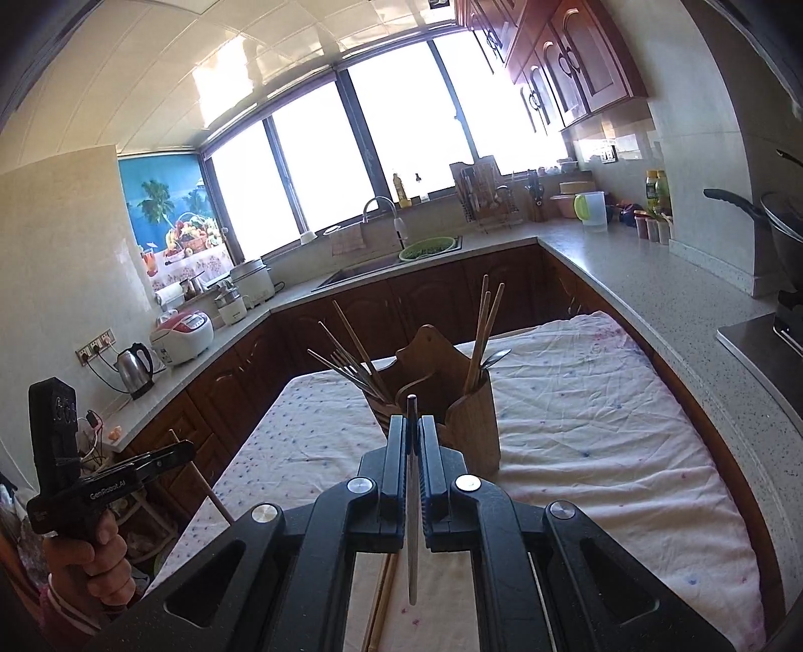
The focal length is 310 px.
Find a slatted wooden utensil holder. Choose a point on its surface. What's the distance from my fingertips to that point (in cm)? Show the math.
Where the fingertips would meet: pixel (410, 429), depth ≈ 12.9 cm
Slatted wooden utensil holder: pixel (430, 370), depth ≈ 36.3 cm
Forward = object depth - fingertip depth = 36.3 - 12.9 = 23.4 cm
Right of the fingertips ≈ 2.6 cm
Down from the fingertips ≈ -0.6 cm
Straight-line distance = √(forward² + right² + down²) = √(23.4² + 2.6² + (-0.6)²) = 23.6 cm
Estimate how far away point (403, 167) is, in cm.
180.4
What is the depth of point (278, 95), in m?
1.59
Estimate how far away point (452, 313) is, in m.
1.45
